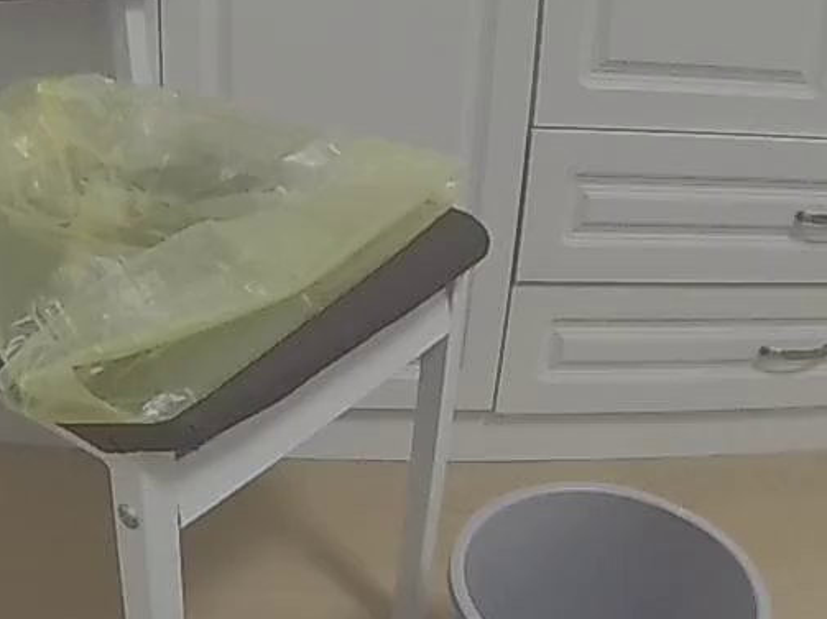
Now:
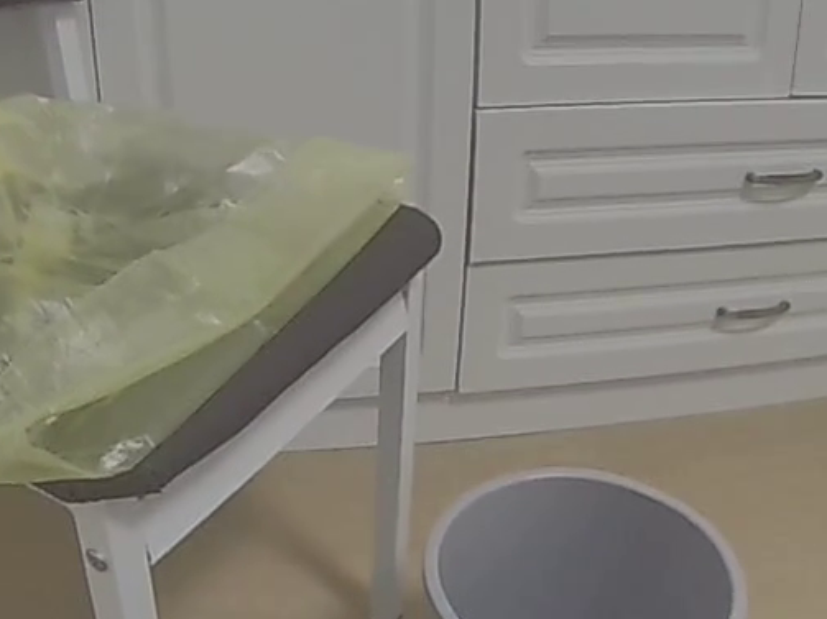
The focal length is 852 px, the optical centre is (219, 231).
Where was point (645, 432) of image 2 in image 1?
[679, 468]
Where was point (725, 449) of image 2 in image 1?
[759, 490]
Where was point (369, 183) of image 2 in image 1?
[421, 182]
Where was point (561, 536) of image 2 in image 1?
[588, 552]
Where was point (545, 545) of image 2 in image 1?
[571, 561]
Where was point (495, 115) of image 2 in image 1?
[550, 136]
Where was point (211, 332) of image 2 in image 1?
[259, 300]
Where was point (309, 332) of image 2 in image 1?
[354, 314]
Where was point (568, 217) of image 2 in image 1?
[616, 243]
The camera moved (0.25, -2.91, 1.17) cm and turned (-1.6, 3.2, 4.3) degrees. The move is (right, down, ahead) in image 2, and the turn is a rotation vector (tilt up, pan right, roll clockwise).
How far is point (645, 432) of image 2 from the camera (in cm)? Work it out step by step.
Same point in image 1: (679, 468)
Lens distortion: too large to triangulate
Estimated depth ≈ 104.0 cm
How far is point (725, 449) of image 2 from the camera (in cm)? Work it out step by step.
Same point in image 1: (759, 490)
Lens distortion: too large to triangulate
Estimated depth ≈ 98.7 cm
